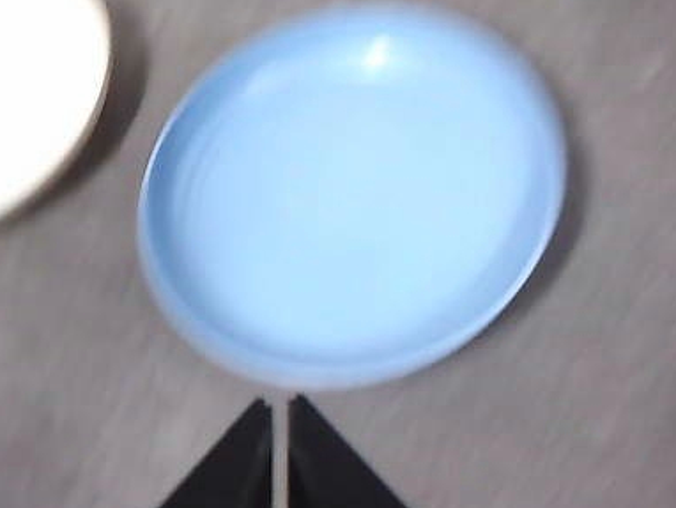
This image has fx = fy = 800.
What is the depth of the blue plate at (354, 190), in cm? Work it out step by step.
Physical span ≈ 19.9 cm
Edge pixels: (140, 196), (561, 196)
Span in the image = 561 − 140 = 421 px
Distance from the camera = focal length × physical span ÷ span in the image = 800 × 19.9 ÷ 421 = 37.8 cm
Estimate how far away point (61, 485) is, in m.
0.376
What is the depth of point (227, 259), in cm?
39.4
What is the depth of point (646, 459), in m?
0.309
